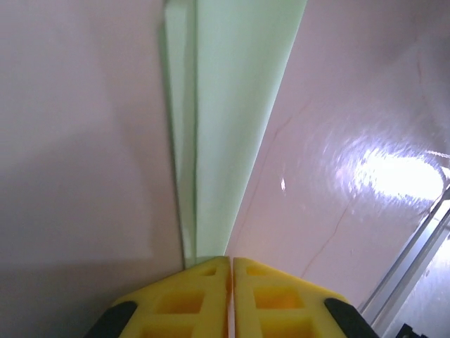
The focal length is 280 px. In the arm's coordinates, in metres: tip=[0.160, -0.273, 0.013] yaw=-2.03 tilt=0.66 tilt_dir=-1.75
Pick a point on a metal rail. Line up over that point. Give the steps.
Metal rail: at (415, 267)
Where the gripper would land: (228, 270)
Gap right in the image: about 0.191 m
Gap up in the image: about -0.084 m
Image right, in the arm's axes = (cos(yaw), sin(yaw)) = (cos(-2.03), sin(-2.03)) = (-0.443, -0.896)
Image up, in the arm's axes = (-sin(yaw), cos(yaw)) = (0.896, -0.443)
Move = gap right * image right + gap up * image up = 0.191 * (-0.443, -0.896) + (-0.084) * (0.896, -0.443) = (-0.160, -0.134) m
Goal = tip + move = (0.160, -0.273) + (-0.160, -0.134) = (0.000, -0.407) m
Distance to move = sqrt((-0.160)^2 + (-0.134)^2) = 0.209 m
Lined up already (within 0.02 m)? 0.209 >= 0.02, so no
